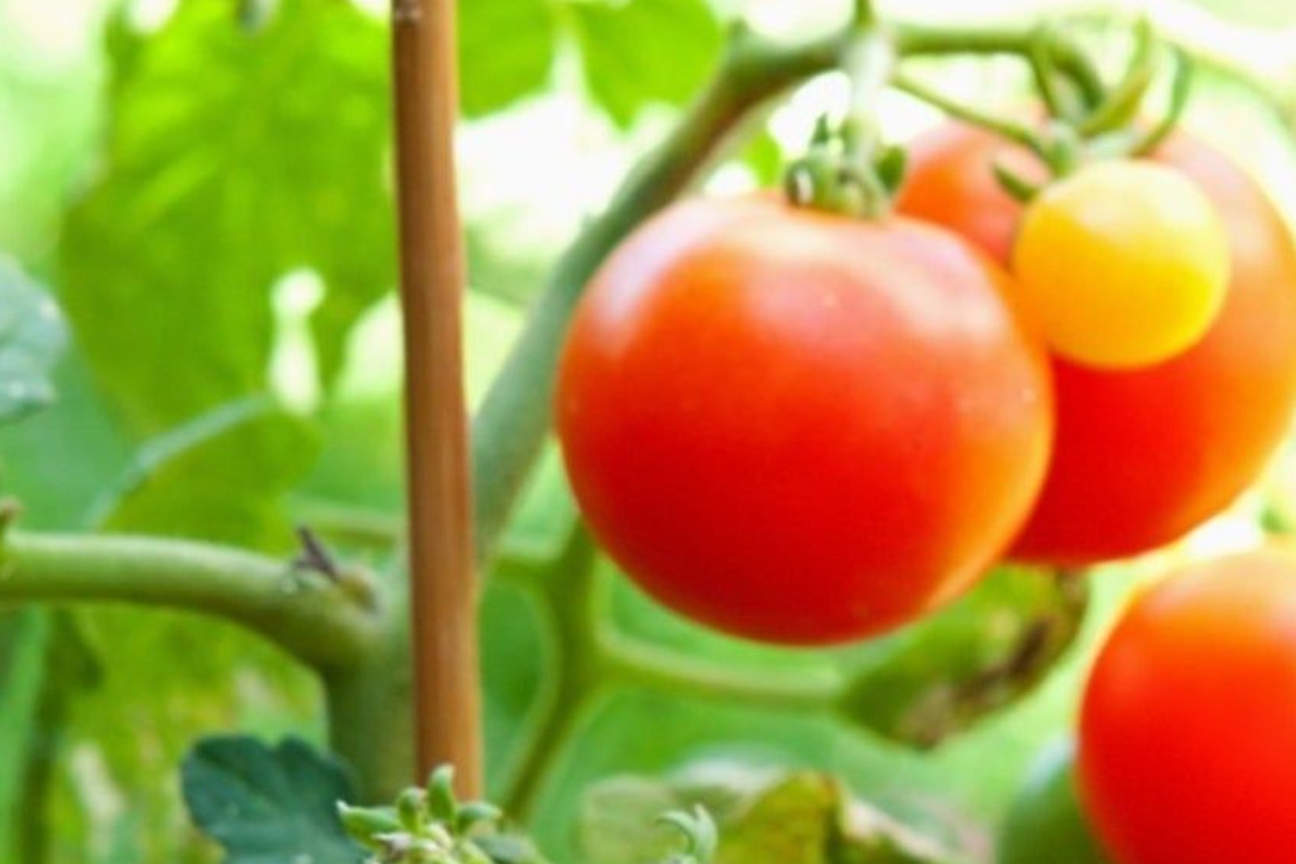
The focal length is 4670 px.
<question>Grasp planning: width of the small yellow tomato seen at (1121, 265), in inches? Tell me briefly.</question>
<answer>About 1.0 inches.</answer>
